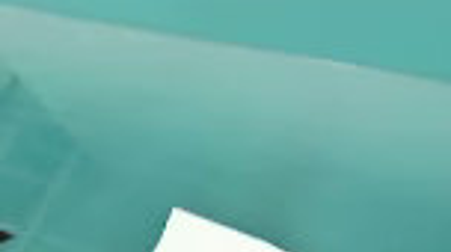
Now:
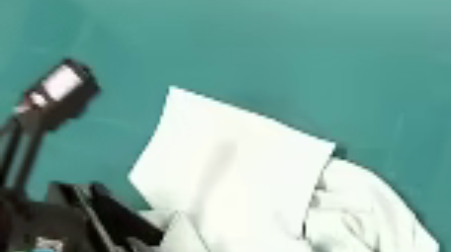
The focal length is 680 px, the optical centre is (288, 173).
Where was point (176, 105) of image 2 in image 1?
[178, 223]
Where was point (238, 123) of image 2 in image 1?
[235, 242]
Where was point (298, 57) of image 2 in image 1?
[292, 187]
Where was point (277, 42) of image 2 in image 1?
[274, 173]
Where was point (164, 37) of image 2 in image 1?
[171, 162]
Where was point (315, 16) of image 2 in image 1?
[309, 152]
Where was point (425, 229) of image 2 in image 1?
out of view
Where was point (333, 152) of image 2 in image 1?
out of view
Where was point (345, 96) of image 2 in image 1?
[333, 224]
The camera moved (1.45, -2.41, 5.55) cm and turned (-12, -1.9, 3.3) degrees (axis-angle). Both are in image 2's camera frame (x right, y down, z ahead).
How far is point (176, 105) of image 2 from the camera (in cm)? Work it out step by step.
Match in image 1: (178, 223)
Lens distortion: small
With the camera's turn undone = (178, 223) rotated by (12, 1.9, -3.3) degrees = (199, 86)
Disparity in x = 199 - 176 = 23 px
Pixels from centre = 199 - 288 = -89 px
Depth = (focal length * move right - pixels from centre * move ahead) / disparity = (680 * 1.45 - (-89) * 5.55) / 23 = (986 - (-493.95)) / 23 = 1479.95 / 23 = 64.3 cm
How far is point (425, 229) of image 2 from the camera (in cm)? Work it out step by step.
Match in image 1: out of view, so can't triangulate
Depth by eye ~ 57.4 cm
